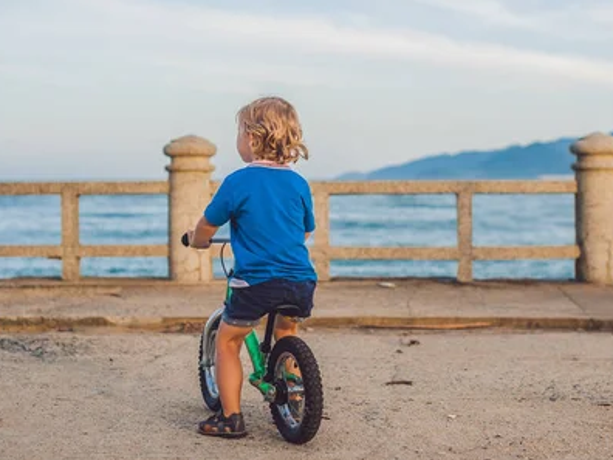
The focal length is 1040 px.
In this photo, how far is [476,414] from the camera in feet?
18.7

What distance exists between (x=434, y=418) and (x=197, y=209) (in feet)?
21.5

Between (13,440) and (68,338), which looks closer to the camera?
(13,440)

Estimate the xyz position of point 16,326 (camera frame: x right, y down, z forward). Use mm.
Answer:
(-2536, 840, 9152)

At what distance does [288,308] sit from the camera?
201 inches

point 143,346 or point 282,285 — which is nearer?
point 282,285

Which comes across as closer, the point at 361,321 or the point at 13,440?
the point at 13,440

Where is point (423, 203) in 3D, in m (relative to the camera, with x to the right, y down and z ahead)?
(8.24, -1.85, 72.75)

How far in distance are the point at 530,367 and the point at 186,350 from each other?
2.59 metres

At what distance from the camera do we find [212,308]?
31.3ft

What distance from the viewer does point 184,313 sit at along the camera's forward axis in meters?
9.30

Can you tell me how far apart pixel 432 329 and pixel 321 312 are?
1051mm

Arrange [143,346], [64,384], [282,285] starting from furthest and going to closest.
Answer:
[143,346] → [64,384] → [282,285]

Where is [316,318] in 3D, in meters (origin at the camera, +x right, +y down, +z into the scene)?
(0.09, 0.78, 9.09)

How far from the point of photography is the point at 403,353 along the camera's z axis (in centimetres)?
770

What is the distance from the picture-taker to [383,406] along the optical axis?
5.93 meters

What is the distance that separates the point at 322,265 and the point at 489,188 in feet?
6.84

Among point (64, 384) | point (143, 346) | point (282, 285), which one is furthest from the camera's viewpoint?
point (143, 346)

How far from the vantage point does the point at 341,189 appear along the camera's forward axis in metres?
11.6

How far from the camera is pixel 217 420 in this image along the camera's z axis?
525 centimetres

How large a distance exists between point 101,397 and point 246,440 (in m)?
1.39

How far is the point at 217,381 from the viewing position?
5275 mm

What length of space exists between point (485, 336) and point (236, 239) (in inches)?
156
